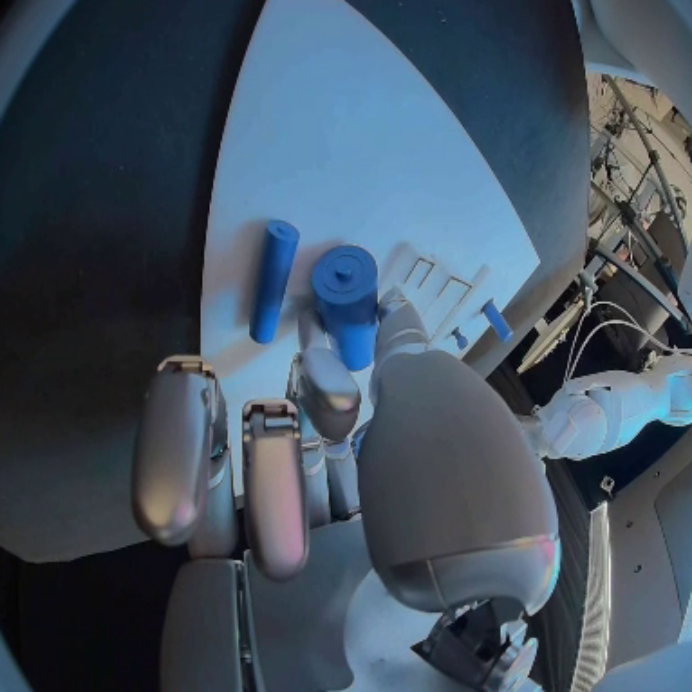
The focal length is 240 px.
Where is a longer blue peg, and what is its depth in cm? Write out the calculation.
Position in the image: (273, 277)
Endpoints: (262, 344), (284, 221)
Size in pixels = √((284 - 262)² + (344 - 221)²) = 125 px
Physical size ≈ 5.2 cm
Depth = focal length · physical size / size in pixels = 240 · 5.2 / 125 = 10.0 cm
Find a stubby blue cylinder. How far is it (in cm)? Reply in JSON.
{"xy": [346, 286], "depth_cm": 11.6}
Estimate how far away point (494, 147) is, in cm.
11.7
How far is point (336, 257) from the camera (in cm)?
11.8
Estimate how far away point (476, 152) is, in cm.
11.3
